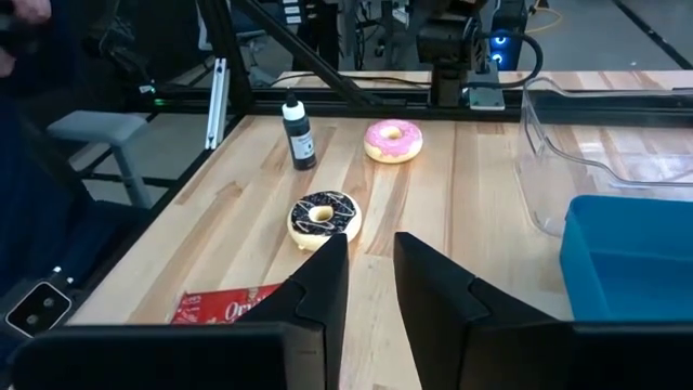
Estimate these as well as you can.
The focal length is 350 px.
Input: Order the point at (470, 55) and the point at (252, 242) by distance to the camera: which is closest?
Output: The point at (252, 242)
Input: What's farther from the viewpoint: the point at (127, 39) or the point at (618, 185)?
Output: The point at (127, 39)
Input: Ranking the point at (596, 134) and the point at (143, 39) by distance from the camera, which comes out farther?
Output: The point at (143, 39)
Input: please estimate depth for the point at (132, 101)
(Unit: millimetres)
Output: 697 mm
